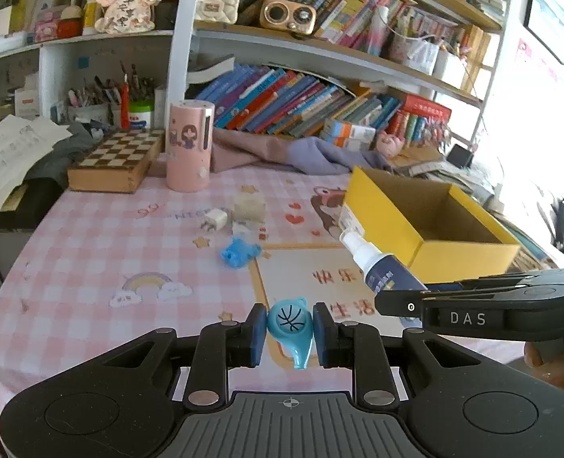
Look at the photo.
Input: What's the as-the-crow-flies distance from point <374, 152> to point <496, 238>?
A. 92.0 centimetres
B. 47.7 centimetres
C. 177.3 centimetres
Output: B. 47.7 centimetres
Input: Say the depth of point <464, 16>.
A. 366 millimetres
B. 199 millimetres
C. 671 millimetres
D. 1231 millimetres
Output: C. 671 millimetres
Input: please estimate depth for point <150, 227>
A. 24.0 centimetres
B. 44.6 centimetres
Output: B. 44.6 centimetres
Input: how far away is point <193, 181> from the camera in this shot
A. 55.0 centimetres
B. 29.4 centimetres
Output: A. 55.0 centimetres
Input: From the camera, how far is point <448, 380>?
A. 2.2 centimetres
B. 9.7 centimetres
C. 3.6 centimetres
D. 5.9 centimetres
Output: D. 5.9 centimetres
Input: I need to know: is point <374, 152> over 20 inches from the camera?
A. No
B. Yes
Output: B. Yes
